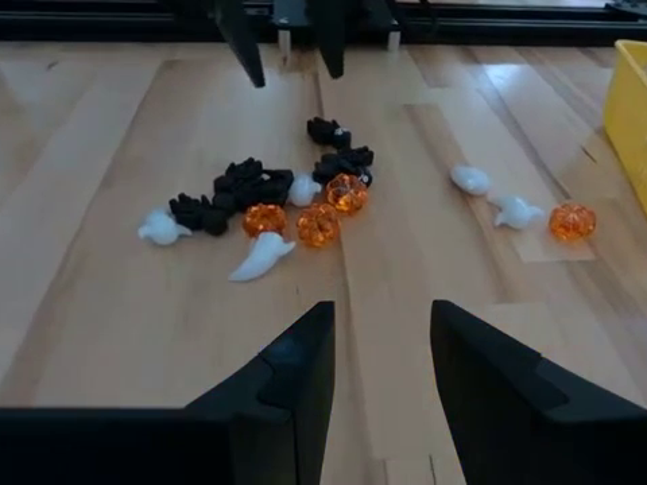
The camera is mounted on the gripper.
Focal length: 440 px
[request] Could you check which is nearer to the camera, the surface at x=542, y=325 or the surface at x=39, y=391?
[reply] The surface at x=39, y=391
[request] Could you check which is nearer to the camera, the surface at x=452, y=360 or the surface at x=236, y=163?
[reply] The surface at x=452, y=360
[request] Could you check which is nearer to the camera, the surface at x=422, y=251 or the surface at x=61, y=50?
[reply] The surface at x=422, y=251
